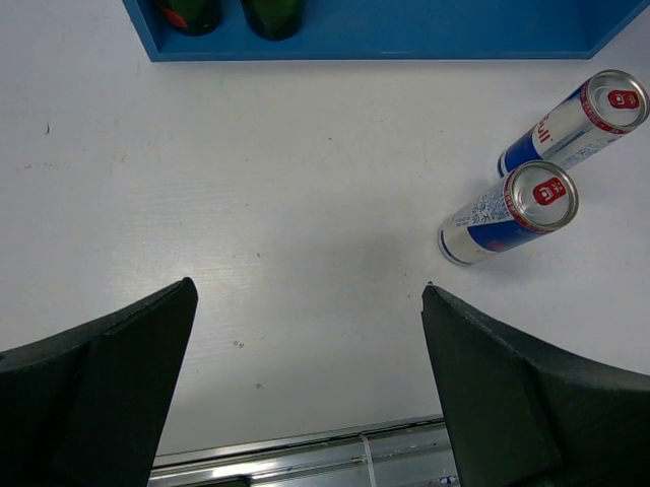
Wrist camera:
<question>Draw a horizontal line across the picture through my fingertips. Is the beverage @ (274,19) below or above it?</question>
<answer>above</answer>
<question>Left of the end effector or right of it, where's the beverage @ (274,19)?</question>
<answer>left</answer>
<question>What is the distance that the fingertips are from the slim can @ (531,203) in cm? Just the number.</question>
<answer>20.1</answer>
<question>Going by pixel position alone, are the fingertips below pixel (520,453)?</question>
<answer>no</answer>
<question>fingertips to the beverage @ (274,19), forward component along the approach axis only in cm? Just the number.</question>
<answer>34.1</answer>
